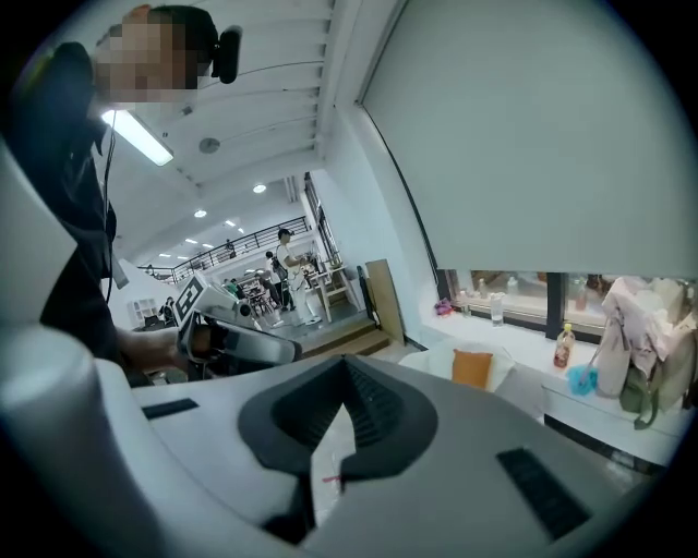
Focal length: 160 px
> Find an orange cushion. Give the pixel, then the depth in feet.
(472, 367), 2.0 ft
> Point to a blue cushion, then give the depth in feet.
blue cushion not visible
